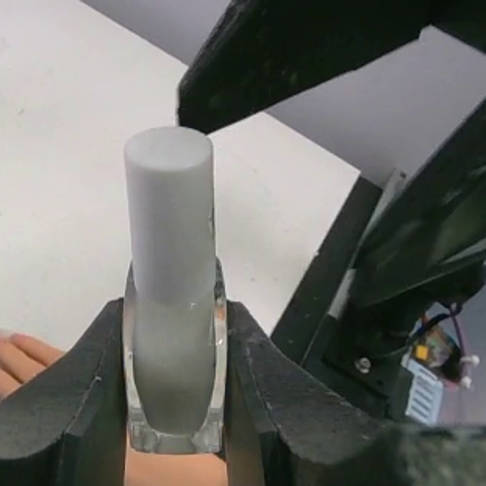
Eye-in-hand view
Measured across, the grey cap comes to 0.6 inches.
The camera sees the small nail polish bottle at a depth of 4.8 inches.
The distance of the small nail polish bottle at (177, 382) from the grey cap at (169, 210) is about 1.5 inches.
